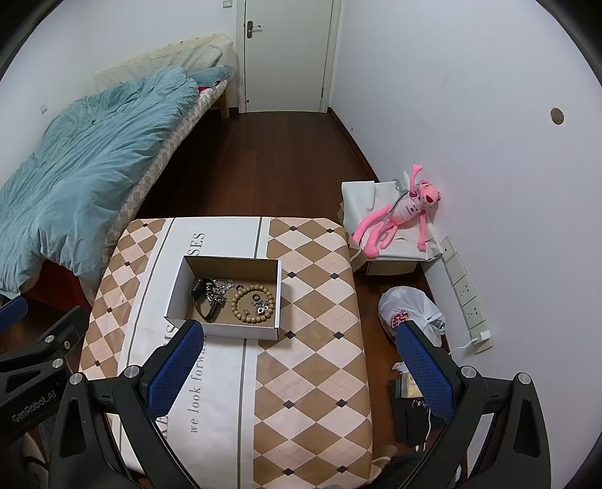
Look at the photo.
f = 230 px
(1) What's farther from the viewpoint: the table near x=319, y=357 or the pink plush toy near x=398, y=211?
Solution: That would be the pink plush toy.
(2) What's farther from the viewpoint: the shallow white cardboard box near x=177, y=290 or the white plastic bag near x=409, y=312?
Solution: That would be the white plastic bag.
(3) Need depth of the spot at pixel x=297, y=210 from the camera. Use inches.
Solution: About 48.1 in.
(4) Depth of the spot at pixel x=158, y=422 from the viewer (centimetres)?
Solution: It's roughly 25.6 cm from the lens.
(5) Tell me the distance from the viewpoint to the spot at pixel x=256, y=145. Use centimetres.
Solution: About 162.7 cm.
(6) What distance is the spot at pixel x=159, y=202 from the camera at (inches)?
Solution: That's 47.1 in.
